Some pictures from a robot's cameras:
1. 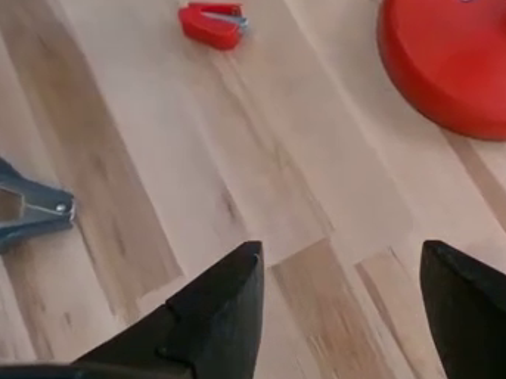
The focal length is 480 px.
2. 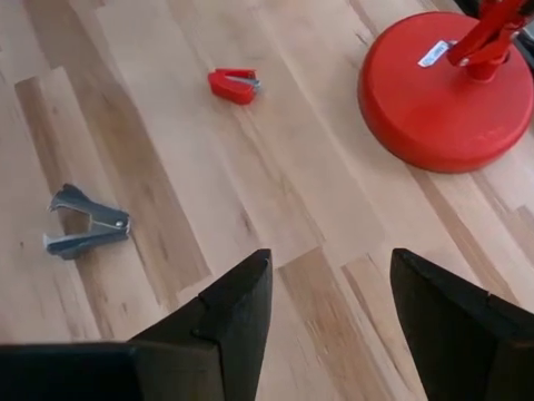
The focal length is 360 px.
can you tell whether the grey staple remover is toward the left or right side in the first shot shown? left
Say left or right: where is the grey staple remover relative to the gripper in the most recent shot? left
